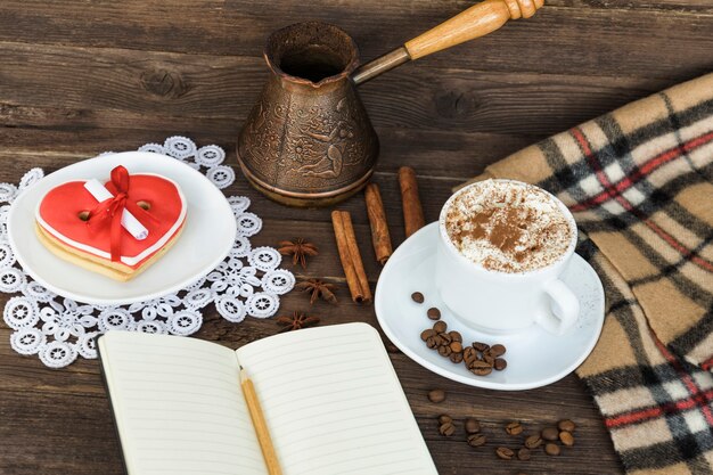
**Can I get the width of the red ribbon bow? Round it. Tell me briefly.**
In reality, the red ribbon bow is 0.04 metres wide.

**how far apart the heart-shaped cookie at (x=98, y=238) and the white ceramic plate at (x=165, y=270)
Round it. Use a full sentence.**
As the crow flies, the heart-shaped cookie at (x=98, y=238) to the white ceramic plate at (x=165, y=270) is 0.05 metres.

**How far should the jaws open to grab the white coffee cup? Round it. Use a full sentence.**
To grasp the white coffee cup, the gripper must open about 0.10 metres.

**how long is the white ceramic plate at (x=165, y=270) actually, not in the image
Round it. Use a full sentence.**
From one end to the other, the white ceramic plate at (x=165, y=270) is roughly 0.15 metres.

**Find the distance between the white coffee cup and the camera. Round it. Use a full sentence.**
The estimated depth of the white coffee cup from the camera is 0.83 metres.

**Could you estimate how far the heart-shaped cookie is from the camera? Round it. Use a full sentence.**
By my estimate, the heart-shaped cookie is 0.87 metres from the camera.

